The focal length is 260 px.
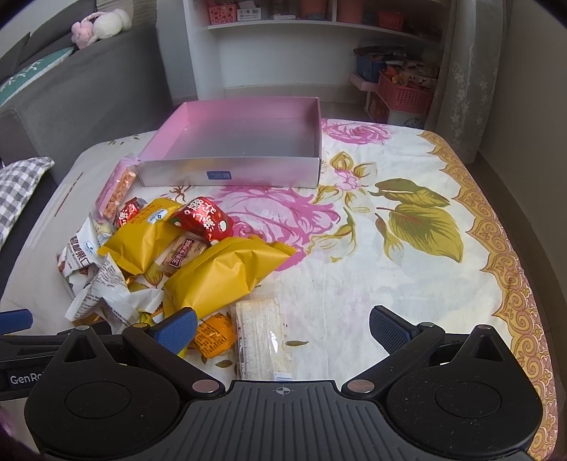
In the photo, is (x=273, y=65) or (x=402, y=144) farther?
(x=273, y=65)

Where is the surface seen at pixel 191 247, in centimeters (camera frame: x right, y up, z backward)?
(-9.5, -0.3, -26.0)

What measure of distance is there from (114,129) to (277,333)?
835mm

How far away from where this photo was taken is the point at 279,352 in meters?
0.197

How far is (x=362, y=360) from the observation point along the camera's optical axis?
206mm

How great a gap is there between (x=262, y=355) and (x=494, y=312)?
25.7cm

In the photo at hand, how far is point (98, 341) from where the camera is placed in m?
0.067

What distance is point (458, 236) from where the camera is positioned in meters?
0.288

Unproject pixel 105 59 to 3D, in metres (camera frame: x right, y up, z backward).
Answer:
(-0.547, 0.569, -0.517)

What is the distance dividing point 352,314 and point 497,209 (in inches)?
34.33

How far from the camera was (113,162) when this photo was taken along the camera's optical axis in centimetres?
39.8

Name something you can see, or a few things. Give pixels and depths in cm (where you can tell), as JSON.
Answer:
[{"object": "empty pink box", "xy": [241, 142], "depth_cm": 40.5}, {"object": "clear-wrapped pale bar", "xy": [260, 337]}, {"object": "pink basket", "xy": [404, 94], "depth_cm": 78.4}]

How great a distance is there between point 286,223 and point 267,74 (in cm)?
114.0

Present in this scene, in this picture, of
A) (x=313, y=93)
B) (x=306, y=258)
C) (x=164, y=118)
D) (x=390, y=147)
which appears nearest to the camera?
(x=306, y=258)

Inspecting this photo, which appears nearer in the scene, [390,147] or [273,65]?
[390,147]

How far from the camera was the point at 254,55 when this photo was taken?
101.1 cm

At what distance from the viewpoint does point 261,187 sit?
33.7cm

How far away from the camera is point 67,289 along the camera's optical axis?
24.9cm
